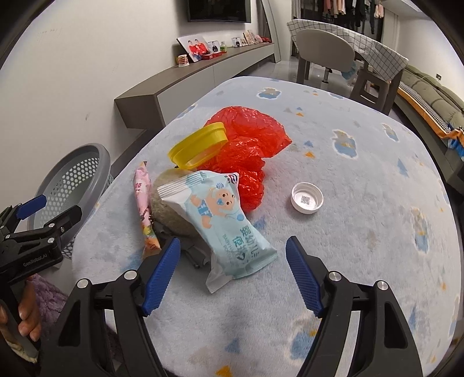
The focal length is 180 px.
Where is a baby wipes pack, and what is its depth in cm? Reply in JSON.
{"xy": [205, 198], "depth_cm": 13.9}
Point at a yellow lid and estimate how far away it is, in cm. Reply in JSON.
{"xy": [205, 143], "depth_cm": 16.5}
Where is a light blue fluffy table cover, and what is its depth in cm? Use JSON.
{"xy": [384, 221], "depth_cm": 18.0}
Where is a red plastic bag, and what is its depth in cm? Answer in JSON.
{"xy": [255, 135], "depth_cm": 19.3}
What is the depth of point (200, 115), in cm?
33.8
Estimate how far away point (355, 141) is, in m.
0.28
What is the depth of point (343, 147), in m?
0.27
